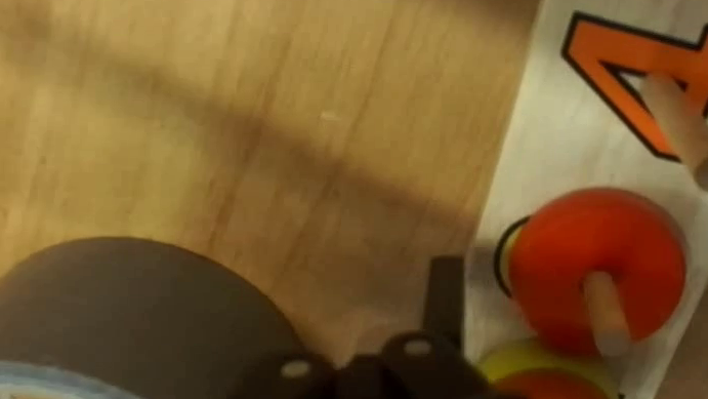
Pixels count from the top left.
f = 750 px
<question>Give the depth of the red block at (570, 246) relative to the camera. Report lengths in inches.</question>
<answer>6.5 in</answer>
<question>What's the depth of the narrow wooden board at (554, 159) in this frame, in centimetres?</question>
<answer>16.4 cm</answer>
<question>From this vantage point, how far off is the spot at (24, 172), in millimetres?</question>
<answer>189 mm</answer>
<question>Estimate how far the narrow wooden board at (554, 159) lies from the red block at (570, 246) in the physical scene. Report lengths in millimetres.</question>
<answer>20 mm</answer>
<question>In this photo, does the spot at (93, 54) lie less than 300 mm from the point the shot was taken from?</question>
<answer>Yes</answer>
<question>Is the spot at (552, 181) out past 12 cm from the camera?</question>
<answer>Yes</answer>
